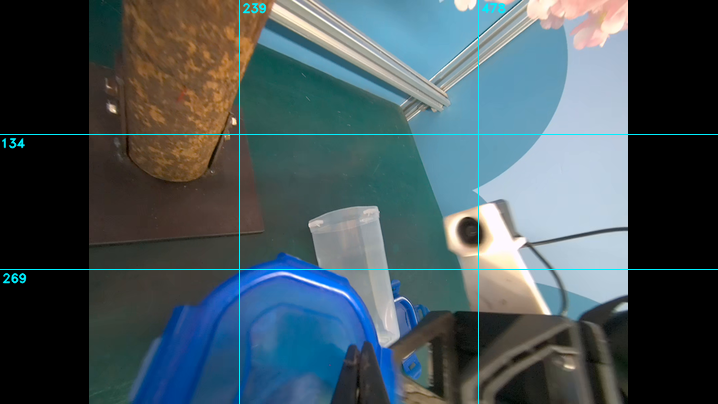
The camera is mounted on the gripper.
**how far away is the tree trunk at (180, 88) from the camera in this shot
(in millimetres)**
120 mm

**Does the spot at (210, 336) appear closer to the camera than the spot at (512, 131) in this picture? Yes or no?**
yes

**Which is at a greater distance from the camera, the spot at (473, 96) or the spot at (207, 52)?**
the spot at (473, 96)

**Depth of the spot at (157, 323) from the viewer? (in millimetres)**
147 mm

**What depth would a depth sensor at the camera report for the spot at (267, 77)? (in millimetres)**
284 mm

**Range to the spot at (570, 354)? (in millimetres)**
116 mm

